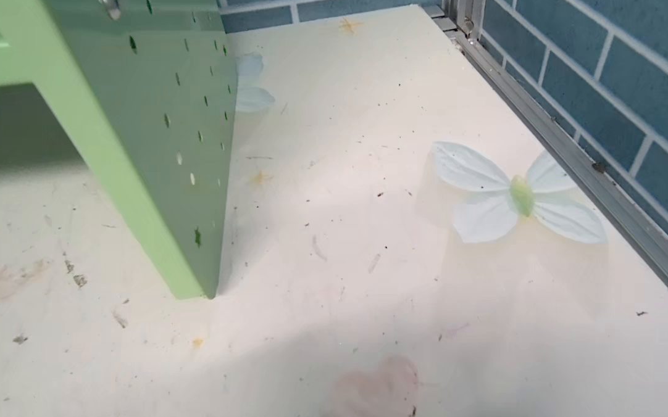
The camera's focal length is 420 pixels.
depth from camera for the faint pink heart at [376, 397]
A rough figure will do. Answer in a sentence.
I'd estimate 17 centimeters.
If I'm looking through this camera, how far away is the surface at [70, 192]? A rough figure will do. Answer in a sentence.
I'd estimate 28 centimeters.
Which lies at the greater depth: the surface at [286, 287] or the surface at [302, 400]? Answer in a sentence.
I'd go with the surface at [286, 287].
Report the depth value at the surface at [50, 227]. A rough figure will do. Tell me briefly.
About 26 centimeters.
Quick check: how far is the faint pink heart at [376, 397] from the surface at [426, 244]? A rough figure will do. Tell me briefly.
Straight line: 8 centimeters.
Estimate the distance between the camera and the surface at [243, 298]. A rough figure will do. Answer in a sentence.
The camera is 22 centimeters from the surface at [243, 298].
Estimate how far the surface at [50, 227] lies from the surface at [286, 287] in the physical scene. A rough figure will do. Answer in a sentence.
The distance is about 14 centimeters.
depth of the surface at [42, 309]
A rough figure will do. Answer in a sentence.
The surface at [42, 309] sits about 23 centimeters away.
